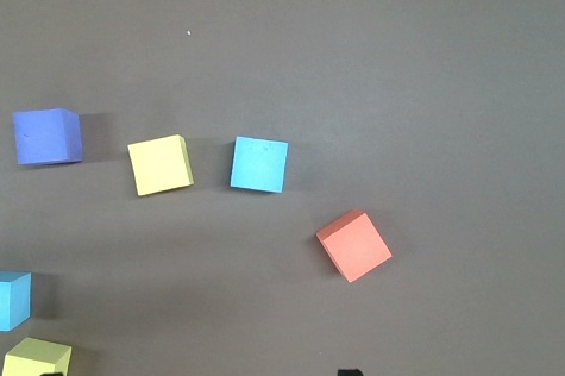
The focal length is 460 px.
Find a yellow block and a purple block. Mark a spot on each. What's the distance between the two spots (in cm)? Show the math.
Yellow block: pixel (159, 161), depth ≈ 53.6 cm
Purple block: pixel (48, 135), depth ≈ 53.1 cm
Difference in the image plane ≈ 13.3 cm
Depth difference = 53.6 - 53.1 = 0.5 cm
Distance = sqrt(difference in the image plane^2 + depth difference^2) = sqrt(13.3^2 + 0.5^2) = 13.3 cm
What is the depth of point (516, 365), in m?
0.614
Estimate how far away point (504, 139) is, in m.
0.589
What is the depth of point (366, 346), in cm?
61.3
